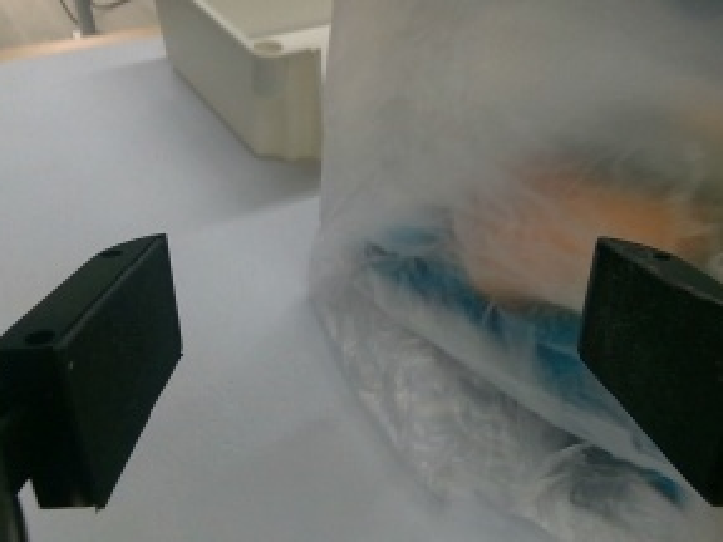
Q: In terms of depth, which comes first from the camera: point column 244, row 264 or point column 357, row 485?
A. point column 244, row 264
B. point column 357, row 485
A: B. point column 357, row 485
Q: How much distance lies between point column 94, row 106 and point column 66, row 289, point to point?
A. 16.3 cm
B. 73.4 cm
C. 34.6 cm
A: C. 34.6 cm
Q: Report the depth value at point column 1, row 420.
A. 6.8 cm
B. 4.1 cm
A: A. 6.8 cm
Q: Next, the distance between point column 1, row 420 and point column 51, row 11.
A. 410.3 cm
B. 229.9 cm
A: B. 229.9 cm
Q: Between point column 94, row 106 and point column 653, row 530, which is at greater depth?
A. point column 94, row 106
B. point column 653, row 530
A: A. point column 94, row 106
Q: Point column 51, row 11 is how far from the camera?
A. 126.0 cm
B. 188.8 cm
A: B. 188.8 cm
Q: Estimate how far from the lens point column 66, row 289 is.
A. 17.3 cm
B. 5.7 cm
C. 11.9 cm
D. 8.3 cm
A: D. 8.3 cm
